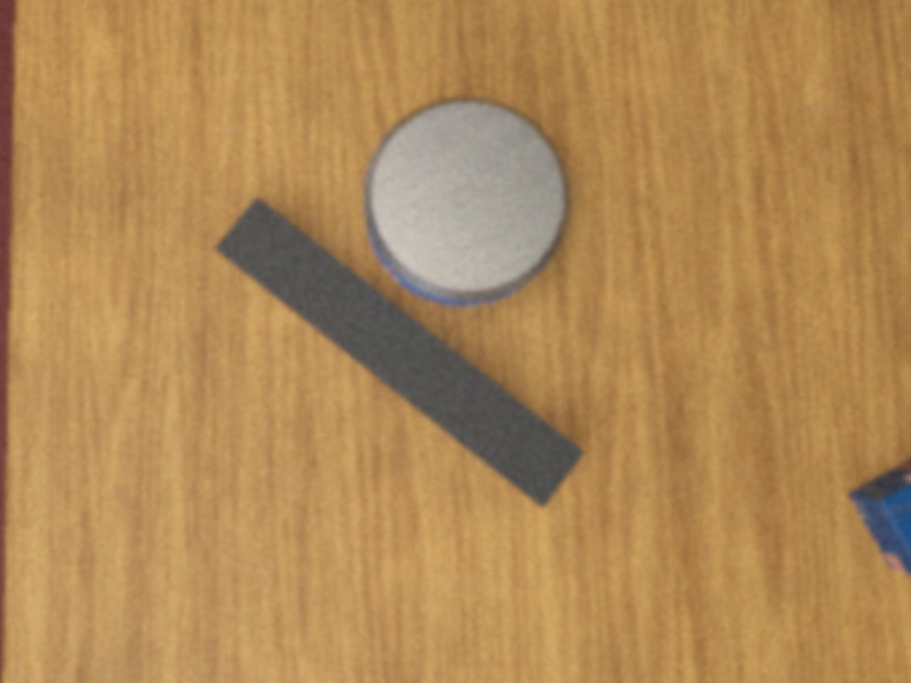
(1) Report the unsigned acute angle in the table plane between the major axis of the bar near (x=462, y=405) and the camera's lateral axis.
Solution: 38°.
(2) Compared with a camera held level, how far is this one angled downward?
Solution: 86°.
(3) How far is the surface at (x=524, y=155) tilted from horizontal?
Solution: 0°.
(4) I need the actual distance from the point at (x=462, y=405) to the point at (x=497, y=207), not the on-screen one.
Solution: 3 inches.
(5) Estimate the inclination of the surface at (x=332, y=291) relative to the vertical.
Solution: 90°.
